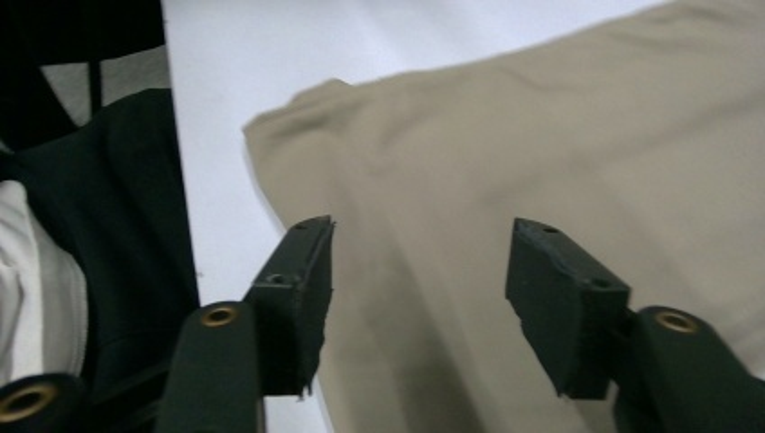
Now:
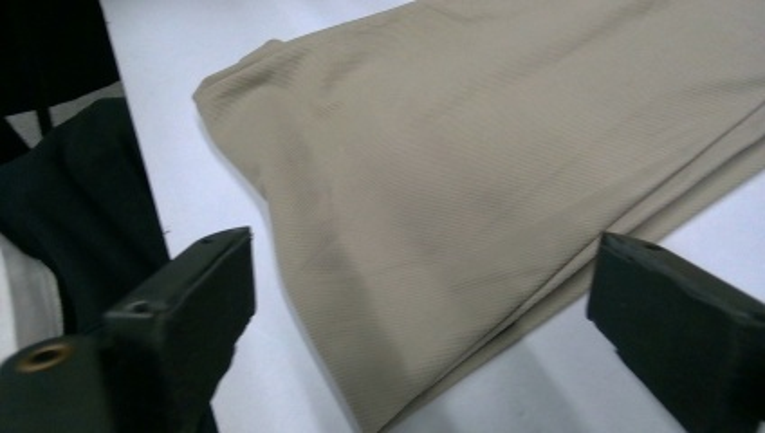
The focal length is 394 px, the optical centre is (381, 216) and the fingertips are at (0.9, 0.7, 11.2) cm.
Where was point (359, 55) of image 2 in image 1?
[424, 113]
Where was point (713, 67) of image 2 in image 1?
out of view
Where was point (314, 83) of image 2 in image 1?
[372, 137]
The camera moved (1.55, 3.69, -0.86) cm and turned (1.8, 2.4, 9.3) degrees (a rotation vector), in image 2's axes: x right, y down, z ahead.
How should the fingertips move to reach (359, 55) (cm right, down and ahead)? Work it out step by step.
Match in image 1: (424, 113)
Lens distortion: small
Without the rotation = (424, 113) rotated by (-1.8, -2.4, -9.3) degrees = (391, 122)
Disparity in y = 122 - 55 = 67 px
Pixels from centre = 122 - 216 = -94 px
Depth = (focal length * move down - pixels from centre * move ahead) / disparity = (394 * 3.69 - (-94) * (-0.86)) / 67 = (1453.86 - 80.84) / 67 = 1373.02 / 67 = 20.5 cm
Right of the camera = (x - centre x) * depth / focal length = (359 - 381) * 20.5 / 394 = -1.1 cm
Down from the camera = (y - centre y) * depth / focal length = (55 - 216) * 20.5 / 394 = -8.4 cm
From the fingertips = (right, down, depth) - fingertips = (-1.1, -8.4, 20.5) - (0.9, 0.7, 11.2) = (-2.0, -9.1, 9.3) cm
Between the fingers? no
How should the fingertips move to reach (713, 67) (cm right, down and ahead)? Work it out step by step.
Match in image 1: out of view, so can't triangulate
Estimated depth ~ 16.6 cm
Right of the camera = (x - centre x) * depth / focal length = (713 - 381) * 16.6 / 394 = 14.0 cm
Down from the camera = (y - centre y) * depth / focal length = (67 - 216) * 16.6 / 394 = -6.3 cm
From the fingertips = (right, down, depth) - fingertips = (14.0, -6.3, 16.6) - (0.9, 0.7, 11.2) = (13.1, -7.0, 5.4) cm
Between the fingers? no
